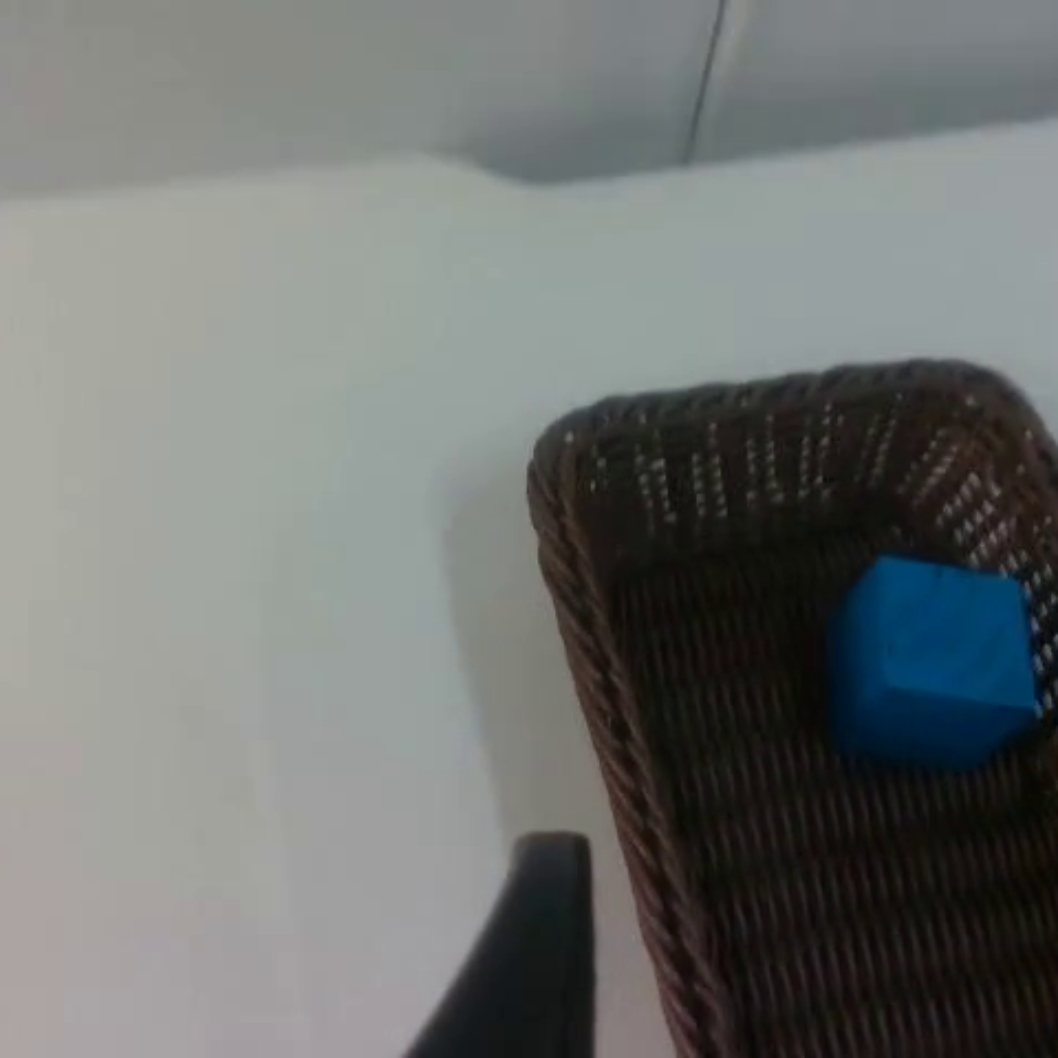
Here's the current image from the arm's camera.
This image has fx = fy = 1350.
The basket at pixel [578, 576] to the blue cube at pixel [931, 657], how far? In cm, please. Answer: 11.5
